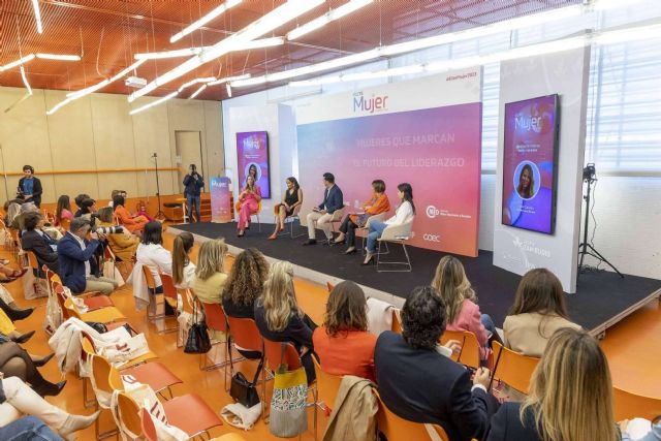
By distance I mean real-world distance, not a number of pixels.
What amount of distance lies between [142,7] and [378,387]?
626 centimetres

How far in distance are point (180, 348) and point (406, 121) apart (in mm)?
5159

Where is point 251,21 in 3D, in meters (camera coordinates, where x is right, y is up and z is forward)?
(-1.25, 3.16, 6.80)

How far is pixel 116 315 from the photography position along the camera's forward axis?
3.92m

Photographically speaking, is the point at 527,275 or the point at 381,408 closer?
the point at 381,408

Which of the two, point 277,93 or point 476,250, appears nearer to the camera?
point 476,250

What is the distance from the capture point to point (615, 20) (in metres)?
5.59

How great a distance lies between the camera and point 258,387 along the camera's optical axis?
11.7 ft

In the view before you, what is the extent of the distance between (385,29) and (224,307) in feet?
19.7

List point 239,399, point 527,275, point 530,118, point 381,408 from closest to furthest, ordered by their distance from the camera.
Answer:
1. point 381,408
2. point 527,275
3. point 239,399
4. point 530,118

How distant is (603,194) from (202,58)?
5420mm

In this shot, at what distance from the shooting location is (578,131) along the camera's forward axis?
457 cm

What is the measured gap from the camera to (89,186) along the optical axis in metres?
13.0

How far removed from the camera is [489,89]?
706 cm

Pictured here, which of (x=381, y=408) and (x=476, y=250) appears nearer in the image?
(x=381, y=408)

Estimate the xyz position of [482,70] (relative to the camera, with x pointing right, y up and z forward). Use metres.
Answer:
(2.24, 2.20, 6.31)

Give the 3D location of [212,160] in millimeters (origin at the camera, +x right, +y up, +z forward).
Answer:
(-4194, 2124, 15227)

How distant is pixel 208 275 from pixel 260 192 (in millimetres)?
6944

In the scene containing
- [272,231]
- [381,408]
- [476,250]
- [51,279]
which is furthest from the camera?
[272,231]

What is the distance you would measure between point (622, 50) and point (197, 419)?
6.36m

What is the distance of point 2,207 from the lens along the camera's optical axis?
12.1 metres

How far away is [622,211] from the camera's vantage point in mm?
5656

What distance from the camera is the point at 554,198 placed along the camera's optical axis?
16.1 feet
